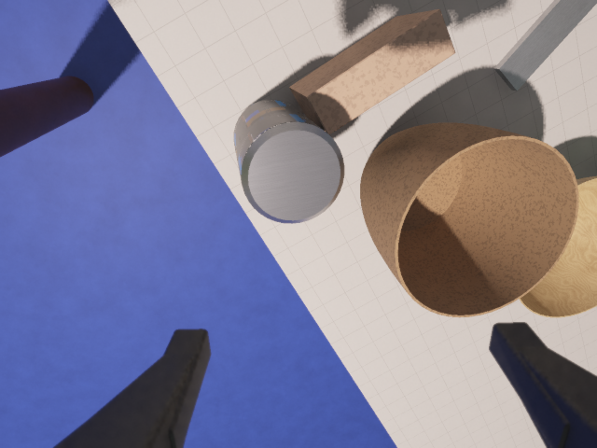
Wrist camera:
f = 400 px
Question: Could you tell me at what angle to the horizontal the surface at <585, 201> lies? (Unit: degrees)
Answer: 55 degrees

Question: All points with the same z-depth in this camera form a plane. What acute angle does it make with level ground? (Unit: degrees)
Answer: 26 degrees

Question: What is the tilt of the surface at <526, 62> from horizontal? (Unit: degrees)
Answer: 0 degrees

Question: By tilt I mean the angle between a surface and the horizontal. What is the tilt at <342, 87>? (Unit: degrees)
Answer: 0 degrees

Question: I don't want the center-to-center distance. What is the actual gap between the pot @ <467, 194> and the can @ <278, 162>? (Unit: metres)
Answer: 0.045 m

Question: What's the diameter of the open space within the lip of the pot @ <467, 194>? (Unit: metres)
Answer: 0.138 m

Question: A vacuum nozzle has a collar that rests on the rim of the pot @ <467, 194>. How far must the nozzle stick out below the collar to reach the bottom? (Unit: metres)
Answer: 0.124 m

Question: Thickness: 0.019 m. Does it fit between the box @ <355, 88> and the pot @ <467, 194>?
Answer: Yep

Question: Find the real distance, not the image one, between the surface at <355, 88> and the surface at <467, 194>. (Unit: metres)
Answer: 0.190 m

